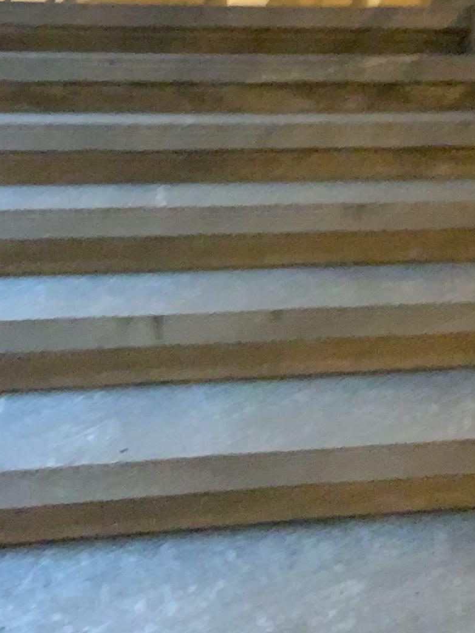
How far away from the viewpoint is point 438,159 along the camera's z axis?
2554mm

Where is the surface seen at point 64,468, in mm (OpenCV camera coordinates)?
(-272, 239, 1530)

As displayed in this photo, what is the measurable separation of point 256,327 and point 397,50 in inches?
54.2

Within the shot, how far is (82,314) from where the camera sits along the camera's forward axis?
1846 millimetres

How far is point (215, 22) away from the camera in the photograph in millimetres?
2852

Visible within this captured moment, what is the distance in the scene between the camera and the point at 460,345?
1974 millimetres

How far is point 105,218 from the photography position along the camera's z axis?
2098mm

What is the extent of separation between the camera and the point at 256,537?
1.61 m

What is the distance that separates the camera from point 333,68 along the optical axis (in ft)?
9.01

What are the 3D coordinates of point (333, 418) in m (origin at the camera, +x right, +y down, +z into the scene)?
(0.17, 0.18, 1.69)

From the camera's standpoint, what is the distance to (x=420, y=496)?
1677 millimetres

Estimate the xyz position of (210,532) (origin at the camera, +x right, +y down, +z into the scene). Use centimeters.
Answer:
(-5, 36, 162)

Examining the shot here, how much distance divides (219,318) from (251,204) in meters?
0.37

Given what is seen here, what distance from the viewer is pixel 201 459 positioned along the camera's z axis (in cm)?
157

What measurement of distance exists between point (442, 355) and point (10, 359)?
86 cm
